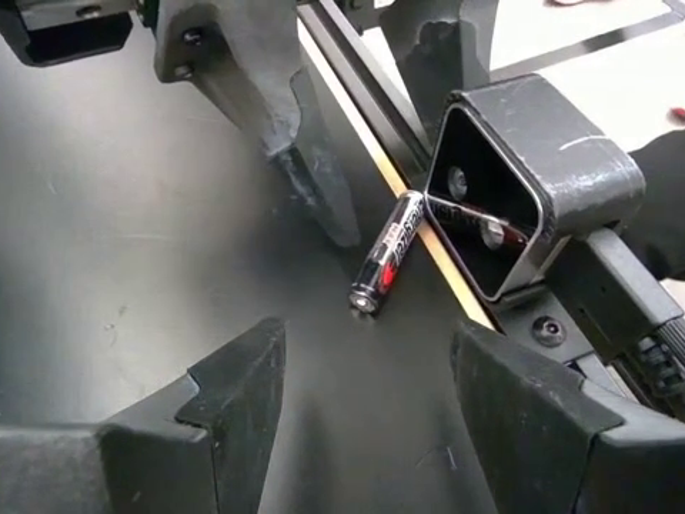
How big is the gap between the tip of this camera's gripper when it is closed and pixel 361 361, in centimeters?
3.5

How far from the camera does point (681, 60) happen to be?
1.282 m

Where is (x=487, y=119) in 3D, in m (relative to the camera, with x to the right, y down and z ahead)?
(0.033, -0.031, 0.106)

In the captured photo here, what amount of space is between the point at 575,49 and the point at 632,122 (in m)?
0.318

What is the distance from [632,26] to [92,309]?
5.530ft

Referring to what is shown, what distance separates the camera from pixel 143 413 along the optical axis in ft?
0.204

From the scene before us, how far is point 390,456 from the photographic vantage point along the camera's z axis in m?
0.129

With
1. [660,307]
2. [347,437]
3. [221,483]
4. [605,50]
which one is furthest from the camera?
[605,50]

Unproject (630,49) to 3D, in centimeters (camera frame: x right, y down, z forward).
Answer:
(80.9, -58.6, 132.4)

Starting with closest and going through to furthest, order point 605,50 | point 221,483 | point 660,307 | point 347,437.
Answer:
point 221,483, point 660,307, point 347,437, point 605,50

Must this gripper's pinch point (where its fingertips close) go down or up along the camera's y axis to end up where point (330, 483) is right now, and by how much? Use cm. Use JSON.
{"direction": "down", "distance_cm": 4.2}

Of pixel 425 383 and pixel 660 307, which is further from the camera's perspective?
pixel 425 383

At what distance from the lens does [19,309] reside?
0.157 m

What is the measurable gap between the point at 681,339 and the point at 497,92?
0.066 metres

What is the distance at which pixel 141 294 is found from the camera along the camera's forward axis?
0.158m

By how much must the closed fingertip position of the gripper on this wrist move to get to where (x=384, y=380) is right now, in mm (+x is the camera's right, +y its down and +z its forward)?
(6, 17, 30)

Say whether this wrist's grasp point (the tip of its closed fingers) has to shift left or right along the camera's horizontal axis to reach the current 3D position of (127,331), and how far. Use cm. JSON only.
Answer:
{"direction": "left", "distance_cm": 7.8}

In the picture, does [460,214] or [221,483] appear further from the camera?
[460,214]

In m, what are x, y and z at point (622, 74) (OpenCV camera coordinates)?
(0.752, -0.489, 1.261)

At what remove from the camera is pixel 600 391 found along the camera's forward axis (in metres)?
0.070

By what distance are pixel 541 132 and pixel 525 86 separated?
16 millimetres

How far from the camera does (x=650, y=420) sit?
0.062 meters

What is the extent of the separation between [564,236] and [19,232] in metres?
0.189

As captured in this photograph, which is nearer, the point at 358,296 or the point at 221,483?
the point at 221,483

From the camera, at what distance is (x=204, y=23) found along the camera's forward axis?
0.116m

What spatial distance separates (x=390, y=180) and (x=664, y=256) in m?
0.364

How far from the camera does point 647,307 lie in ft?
0.312
